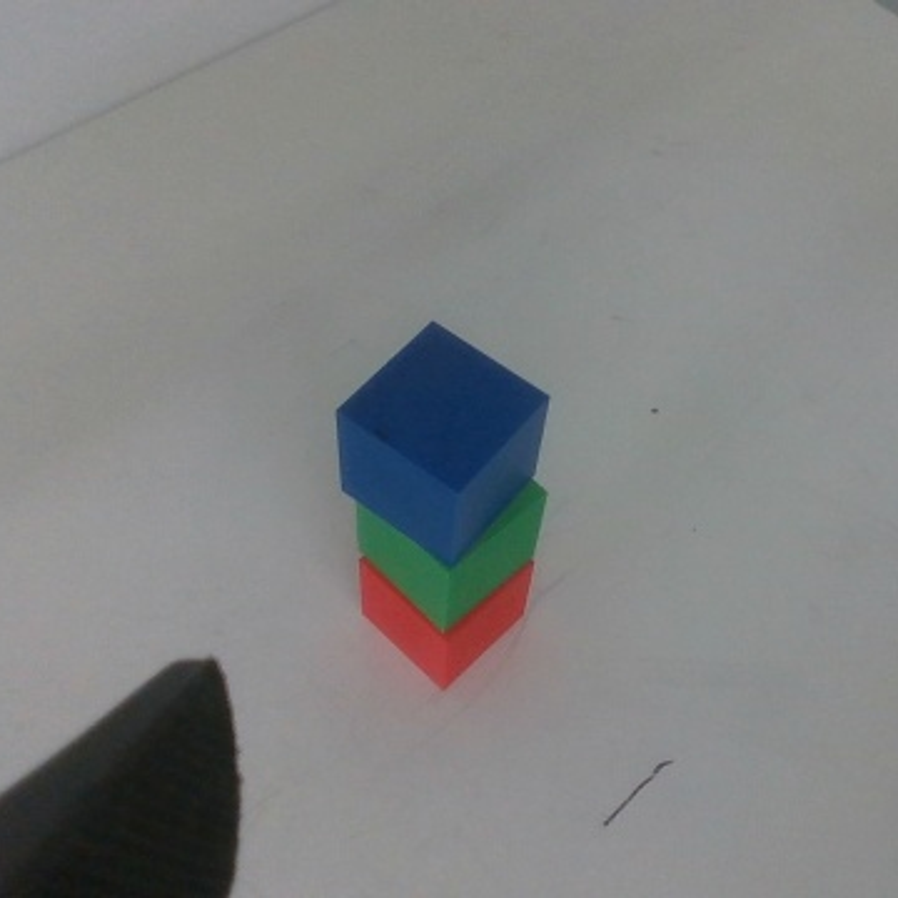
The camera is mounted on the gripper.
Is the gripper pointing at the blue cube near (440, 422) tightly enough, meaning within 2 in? No
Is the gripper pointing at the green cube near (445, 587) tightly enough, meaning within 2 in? No
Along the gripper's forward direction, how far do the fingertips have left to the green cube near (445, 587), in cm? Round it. 26 cm
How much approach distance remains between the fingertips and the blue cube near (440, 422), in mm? 237 mm
